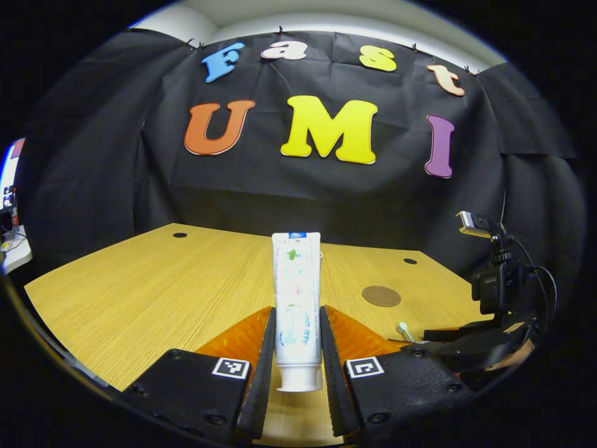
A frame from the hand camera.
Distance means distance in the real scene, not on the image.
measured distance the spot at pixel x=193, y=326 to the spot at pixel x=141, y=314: 91 mm
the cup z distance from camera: cup not found
